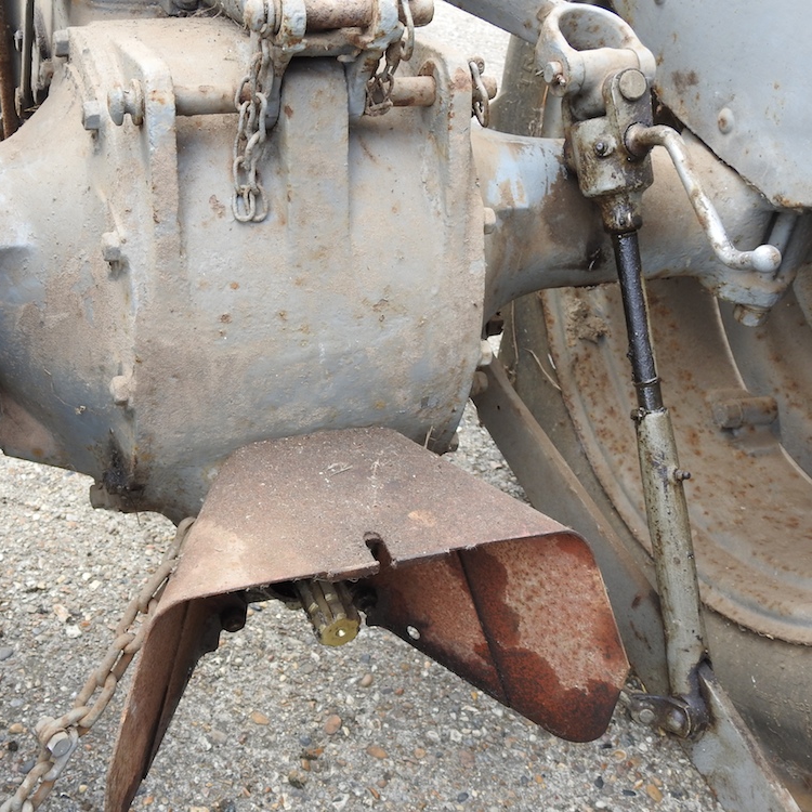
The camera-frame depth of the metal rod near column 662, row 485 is 5.0 feet.
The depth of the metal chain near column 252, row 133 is 4.2 feet.
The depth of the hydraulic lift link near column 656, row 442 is 4.9 feet.
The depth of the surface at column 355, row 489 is 4.2 feet.
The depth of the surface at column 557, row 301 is 6.2 feet.
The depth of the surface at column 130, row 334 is 4.2 feet.
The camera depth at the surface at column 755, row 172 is 4.9 feet.
